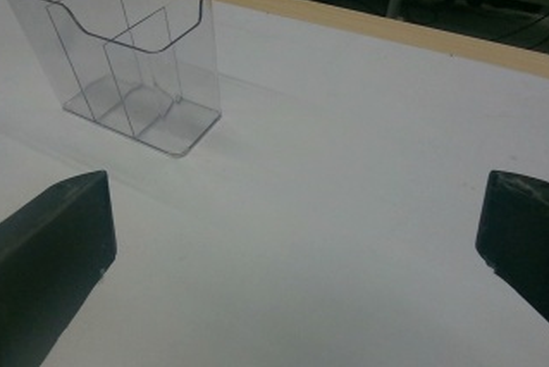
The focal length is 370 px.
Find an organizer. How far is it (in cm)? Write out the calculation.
Pixel: (116, 21)
Endpoints: (26, 34), (216, 77)
Size in the image = sqrt((216 - 26)^2 + (77 - 34)^2) = 195 px
Physical size ≈ 13.3 cm
Distance from the camera = focal length * physical size / size in the image = 370 * 13.3 / 195 = 25.2 cm
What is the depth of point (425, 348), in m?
0.18
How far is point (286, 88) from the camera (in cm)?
32.8
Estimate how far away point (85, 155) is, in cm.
27.3
